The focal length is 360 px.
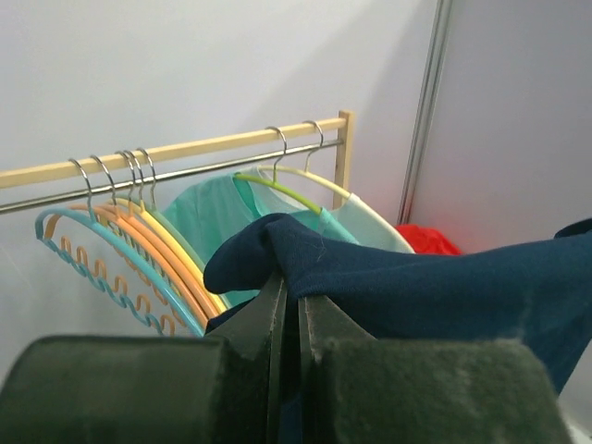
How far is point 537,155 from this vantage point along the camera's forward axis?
765mm

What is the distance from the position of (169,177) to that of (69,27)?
32.8 cm

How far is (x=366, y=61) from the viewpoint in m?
0.835

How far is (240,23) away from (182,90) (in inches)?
6.49

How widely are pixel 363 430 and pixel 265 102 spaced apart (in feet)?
2.572

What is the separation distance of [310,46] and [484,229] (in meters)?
0.619

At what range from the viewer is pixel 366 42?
2.662 ft

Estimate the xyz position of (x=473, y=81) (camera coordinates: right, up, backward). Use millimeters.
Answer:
(419, 348, -854)

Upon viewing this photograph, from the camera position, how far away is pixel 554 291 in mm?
137

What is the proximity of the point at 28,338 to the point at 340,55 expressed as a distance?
885mm

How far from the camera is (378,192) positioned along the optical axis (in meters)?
1.049

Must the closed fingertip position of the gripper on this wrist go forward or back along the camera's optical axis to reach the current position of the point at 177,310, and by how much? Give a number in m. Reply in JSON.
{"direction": "forward", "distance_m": 0.218}

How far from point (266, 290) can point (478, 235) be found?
0.956 meters

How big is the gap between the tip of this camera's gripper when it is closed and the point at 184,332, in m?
0.265

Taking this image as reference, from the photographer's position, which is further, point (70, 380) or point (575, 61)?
point (575, 61)

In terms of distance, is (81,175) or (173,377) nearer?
(173,377)

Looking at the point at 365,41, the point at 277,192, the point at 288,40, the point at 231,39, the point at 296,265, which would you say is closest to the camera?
the point at 296,265

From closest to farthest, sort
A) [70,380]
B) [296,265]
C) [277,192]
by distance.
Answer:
1. [70,380]
2. [296,265]
3. [277,192]

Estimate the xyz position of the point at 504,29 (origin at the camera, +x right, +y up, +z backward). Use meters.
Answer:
(0.444, 0.426, -0.765)

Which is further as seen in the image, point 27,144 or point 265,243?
point 27,144

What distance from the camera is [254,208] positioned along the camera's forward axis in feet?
1.879

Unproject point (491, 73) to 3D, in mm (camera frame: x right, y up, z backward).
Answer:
(440, 350, -810)

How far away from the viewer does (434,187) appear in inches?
40.57

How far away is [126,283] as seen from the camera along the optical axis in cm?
44.6

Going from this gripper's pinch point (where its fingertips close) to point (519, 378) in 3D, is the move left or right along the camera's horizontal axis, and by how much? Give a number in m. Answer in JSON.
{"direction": "right", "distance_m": 0.024}

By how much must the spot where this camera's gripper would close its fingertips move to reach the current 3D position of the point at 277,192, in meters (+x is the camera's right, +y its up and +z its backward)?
(-0.028, 0.070, -0.390)

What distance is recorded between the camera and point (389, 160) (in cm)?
101.4
